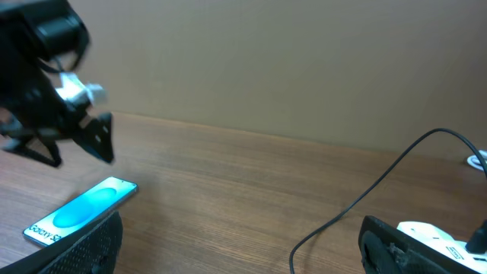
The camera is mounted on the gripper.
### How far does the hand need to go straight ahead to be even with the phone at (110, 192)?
about 24.6cm

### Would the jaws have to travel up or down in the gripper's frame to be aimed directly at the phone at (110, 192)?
down

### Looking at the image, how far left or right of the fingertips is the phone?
21.0cm left

